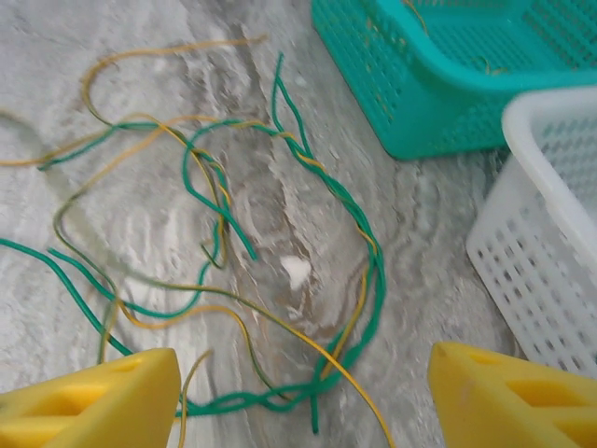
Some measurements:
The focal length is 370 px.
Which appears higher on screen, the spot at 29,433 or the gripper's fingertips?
The gripper's fingertips.
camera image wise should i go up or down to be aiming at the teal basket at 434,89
Up.
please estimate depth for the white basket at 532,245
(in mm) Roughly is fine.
184 millimetres.
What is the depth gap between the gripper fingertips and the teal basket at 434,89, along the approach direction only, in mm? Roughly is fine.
156 millimetres.
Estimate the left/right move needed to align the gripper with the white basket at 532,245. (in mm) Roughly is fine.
Right 118 millimetres.
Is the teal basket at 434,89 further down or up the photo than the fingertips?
Up.
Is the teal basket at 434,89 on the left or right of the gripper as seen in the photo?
Right.
